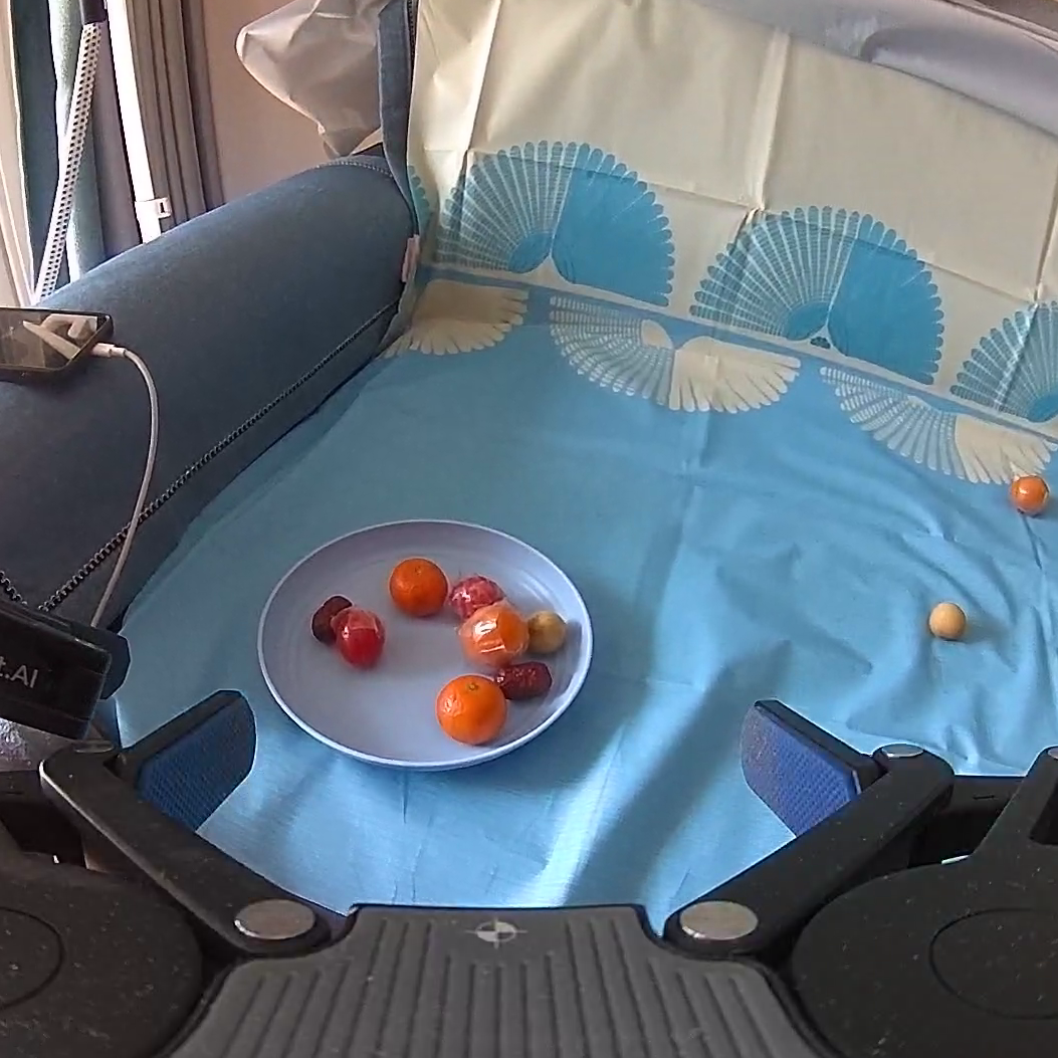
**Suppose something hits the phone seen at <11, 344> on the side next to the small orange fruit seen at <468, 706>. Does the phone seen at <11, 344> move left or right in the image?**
Left

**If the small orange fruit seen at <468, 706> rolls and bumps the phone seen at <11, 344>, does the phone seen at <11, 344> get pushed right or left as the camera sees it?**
Left

